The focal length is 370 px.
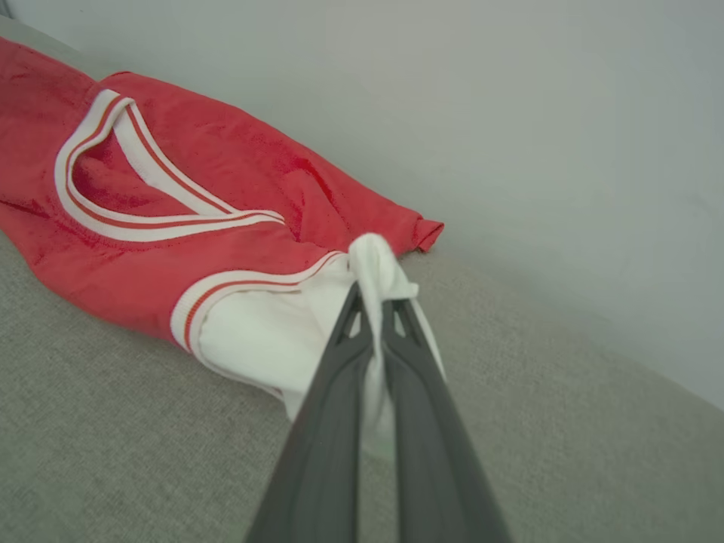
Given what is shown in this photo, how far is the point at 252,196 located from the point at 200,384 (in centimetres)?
14.0

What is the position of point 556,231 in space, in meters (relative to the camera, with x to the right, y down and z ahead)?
(0.228, -0.048, 0.424)

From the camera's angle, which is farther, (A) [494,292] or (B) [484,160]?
(B) [484,160]

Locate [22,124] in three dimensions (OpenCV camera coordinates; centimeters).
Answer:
(-22.5, -9.7, 23.9)

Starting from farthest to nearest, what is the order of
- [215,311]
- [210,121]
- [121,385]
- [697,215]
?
[697,215] → [210,121] → [121,385] → [215,311]

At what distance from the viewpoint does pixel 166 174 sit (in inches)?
9.65

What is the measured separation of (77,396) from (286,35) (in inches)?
16.86

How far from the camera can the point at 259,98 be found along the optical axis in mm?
507

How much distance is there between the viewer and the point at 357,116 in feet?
1.496

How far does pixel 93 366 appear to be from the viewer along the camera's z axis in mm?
188

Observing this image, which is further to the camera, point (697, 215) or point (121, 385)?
point (697, 215)

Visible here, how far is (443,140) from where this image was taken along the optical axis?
0.422 metres

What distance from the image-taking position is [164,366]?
7.72 inches

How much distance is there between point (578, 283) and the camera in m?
0.452

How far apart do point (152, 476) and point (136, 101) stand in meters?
0.249

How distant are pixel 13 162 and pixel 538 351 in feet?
1.245

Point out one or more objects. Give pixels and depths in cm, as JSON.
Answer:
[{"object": "garment", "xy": [193, 197], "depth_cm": 24.2}]

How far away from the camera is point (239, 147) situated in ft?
0.991
